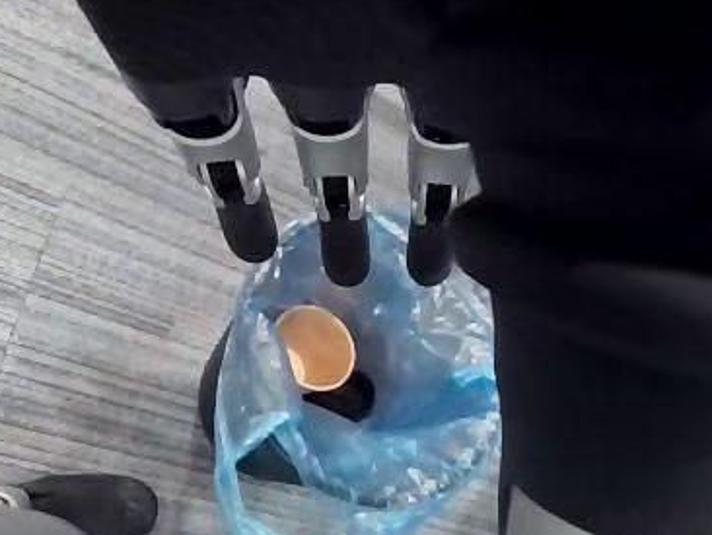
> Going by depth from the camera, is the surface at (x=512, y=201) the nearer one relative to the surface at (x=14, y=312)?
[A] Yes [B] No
[A] Yes
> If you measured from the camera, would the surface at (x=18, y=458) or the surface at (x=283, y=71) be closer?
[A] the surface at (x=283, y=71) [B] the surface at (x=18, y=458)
[A] the surface at (x=283, y=71)
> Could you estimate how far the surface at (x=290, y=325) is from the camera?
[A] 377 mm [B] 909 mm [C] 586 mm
[C] 586 mm
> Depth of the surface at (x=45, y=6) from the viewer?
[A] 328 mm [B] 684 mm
[B] 684 mm
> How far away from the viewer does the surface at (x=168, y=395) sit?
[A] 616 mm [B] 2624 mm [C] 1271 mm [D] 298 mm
[A] 616 mm
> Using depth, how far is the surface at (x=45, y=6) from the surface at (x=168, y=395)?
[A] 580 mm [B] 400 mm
[B] 400 mm
